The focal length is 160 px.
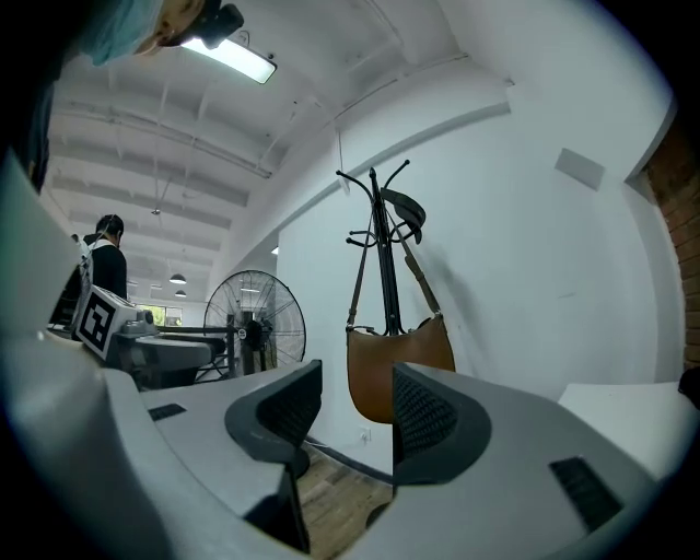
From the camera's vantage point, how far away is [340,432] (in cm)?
88.4

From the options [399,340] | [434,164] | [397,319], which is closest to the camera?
[399,340]

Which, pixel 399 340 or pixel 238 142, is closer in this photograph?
pixel 399 340

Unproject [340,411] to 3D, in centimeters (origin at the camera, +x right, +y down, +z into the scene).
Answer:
(-7.2, 87.2, 91.7)

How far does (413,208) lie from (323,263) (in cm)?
81.8

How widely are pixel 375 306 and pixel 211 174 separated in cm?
346.2

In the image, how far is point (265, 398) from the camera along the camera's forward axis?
0.052 m

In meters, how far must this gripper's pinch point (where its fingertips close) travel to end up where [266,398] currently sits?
0.060

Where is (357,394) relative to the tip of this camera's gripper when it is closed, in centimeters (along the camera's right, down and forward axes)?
(2.0, 21.5, 23.4)

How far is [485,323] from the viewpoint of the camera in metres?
0.554

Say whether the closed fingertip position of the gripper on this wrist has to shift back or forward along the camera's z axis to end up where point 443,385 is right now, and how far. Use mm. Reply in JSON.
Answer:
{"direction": "back", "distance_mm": 38}

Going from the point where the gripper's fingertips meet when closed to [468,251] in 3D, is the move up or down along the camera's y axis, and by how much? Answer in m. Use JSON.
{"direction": "up", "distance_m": 0.179}

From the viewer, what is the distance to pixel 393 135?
0.895 metres

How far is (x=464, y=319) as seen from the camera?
61.0 cm

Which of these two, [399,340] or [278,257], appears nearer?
[399,340]

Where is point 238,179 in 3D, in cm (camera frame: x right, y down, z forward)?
(-202.9, -180.1, 237.0)

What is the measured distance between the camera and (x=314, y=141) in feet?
5.153

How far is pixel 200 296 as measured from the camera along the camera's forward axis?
443.9 cm

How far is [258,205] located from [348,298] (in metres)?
2.436

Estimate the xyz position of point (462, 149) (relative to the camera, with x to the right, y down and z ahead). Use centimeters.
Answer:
(60.7, -71.7, 66.4)

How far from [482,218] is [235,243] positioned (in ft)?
12.569

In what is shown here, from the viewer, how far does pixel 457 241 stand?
0.667 metres

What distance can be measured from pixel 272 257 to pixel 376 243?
2.183 metres

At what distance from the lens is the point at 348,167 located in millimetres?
1115

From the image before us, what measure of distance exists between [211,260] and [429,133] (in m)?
6.440

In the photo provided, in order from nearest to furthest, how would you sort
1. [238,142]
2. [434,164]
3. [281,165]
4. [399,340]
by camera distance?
1. [399,340]
2. [434,164]
3. [238,142]
4. [281,165]
